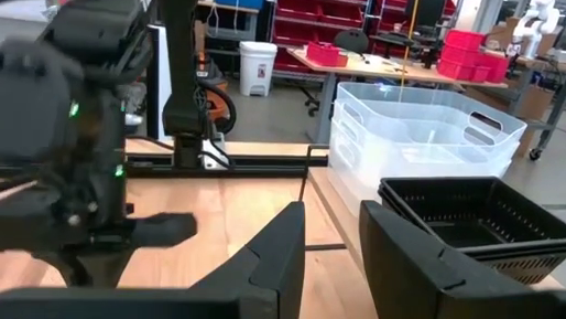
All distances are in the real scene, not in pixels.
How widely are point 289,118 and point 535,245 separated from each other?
10.674 feet

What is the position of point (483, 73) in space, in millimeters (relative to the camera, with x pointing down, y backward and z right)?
(-684, -2740, 1600)

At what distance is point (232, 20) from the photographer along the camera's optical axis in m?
3.85

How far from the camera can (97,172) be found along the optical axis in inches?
11.02

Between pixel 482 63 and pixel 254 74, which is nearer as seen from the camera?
pixel 482 63

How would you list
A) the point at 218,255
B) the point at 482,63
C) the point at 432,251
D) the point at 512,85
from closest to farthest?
the point at 432,251, the point at 218,255, the point at 482,63, the point at 512,85

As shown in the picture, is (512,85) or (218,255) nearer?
(218,255)

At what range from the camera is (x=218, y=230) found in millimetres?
583

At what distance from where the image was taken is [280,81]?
4395 millimetres

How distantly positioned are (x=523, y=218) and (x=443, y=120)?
18.6 cm

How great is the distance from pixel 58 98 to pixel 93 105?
39 millimetres

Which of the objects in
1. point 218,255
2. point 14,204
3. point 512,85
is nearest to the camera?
point 14,204

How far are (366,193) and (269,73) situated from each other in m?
3.57

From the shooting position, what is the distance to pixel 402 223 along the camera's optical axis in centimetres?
8.6

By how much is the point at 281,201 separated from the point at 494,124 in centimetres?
38.9

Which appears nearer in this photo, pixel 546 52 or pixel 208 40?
pixel 546 52

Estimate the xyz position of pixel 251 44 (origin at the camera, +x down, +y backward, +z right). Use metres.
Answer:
(-1.195, -3.696, -0.323)

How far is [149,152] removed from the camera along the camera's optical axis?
29.57 inches

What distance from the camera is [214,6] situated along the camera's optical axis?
12.083 ft

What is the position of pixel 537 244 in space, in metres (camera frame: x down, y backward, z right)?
(0.070, -0.286, 0.212)

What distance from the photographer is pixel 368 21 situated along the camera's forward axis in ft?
13.83

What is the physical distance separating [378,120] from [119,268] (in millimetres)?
273

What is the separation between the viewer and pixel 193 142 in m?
0.70
